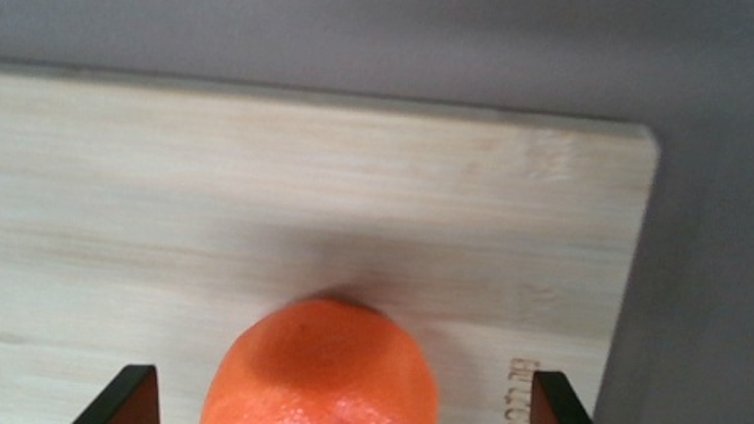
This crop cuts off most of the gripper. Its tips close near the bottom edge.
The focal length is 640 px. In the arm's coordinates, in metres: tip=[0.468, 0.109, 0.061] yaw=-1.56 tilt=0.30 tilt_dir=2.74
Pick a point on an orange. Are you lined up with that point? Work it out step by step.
Orange: pixel (322, 418)
Spot straight below the gripper: (359, 349)
Offset right in the picture ≈ -0.008 m
Offset up in the picture ≈ -0.010 m
Picture right, in the arm's axes = (cos(yaw), sin(yaw)) = (cos(-1.56), sin(-1.56)) = (0.011, -1.000)
Picture up, in the arm's axes = (-sin(yaw), cos(yaw)) = (1.000, 0.011)
Move = offset right × picture right + offset up × picture up = -0.008 × (0.011, -1.000) + (-0.010) × (1.000, 0.011) = (-0.010, 0.008) m
Goal = tip + move = (0.468, 0.109) + (-0.010, 0.008) = (0.458, 0.117) m
Length of the move = √((-0.010)² + 0.008²) = 0.013 m
Lined up (within 0.02 m)? 0.013 < 0.02, so yes
